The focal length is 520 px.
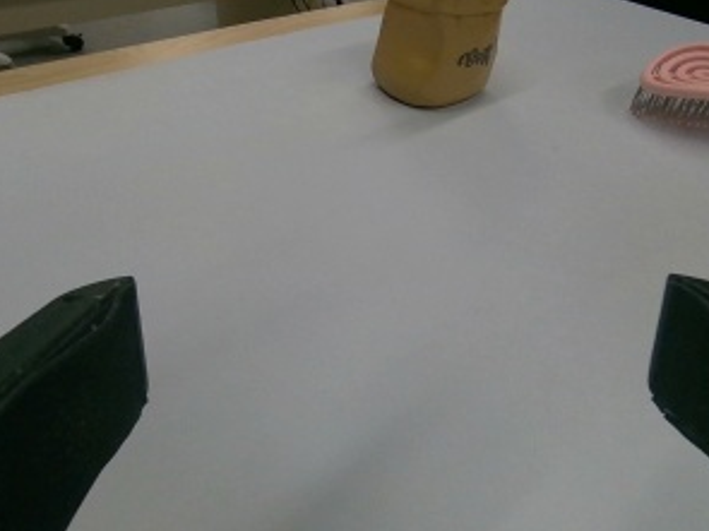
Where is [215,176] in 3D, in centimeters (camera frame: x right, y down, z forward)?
(-7.4, -4.7, 27.4)

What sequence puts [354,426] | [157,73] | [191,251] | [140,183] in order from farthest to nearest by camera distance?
[157,73], [140,183], [191,251], [354,426]

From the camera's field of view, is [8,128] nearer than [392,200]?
No

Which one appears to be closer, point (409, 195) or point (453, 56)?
point (409, 195)

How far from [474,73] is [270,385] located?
255 millimetres

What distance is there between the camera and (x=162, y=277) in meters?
0.22

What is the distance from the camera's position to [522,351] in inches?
7.90

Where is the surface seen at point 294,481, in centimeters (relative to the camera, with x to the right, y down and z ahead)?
(-1.8, 6.5, 15.7)

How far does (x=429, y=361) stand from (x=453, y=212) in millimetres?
97

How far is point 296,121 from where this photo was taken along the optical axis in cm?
32.7

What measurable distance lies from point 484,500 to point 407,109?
0.850 ft

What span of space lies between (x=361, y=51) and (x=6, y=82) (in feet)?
0.85

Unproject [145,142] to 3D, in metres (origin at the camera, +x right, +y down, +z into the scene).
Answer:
(-0.120, -0.070, 0.295)

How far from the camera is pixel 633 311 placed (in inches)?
8.74

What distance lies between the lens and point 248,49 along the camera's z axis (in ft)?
1.34

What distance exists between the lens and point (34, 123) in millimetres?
304

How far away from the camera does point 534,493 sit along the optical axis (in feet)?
0.52

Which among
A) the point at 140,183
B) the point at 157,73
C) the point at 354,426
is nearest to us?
the point at 354,426

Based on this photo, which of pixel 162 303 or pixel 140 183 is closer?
pixel 162 303

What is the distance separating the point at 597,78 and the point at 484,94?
0.357 ft

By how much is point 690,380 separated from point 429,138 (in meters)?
0.26

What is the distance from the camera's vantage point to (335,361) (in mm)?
191

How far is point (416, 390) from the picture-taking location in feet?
0.60
